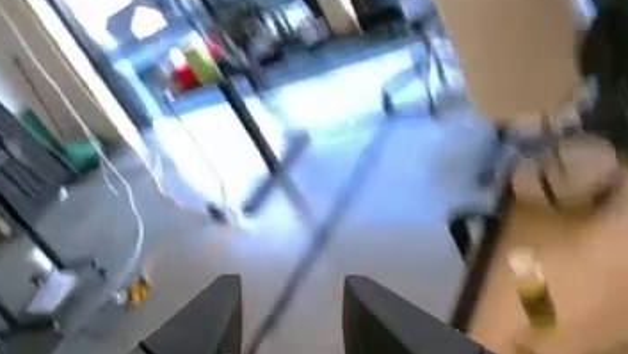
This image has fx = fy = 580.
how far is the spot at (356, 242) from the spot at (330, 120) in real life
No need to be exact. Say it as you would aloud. one hundred thirty-eight centimetres
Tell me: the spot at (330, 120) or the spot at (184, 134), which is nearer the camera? the spot at (330, 120)
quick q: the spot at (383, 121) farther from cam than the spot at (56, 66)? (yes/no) no
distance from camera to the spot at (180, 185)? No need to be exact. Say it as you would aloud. four hundred centimetres
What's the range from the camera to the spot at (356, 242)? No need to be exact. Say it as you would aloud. two hundred fifty-five centimetres
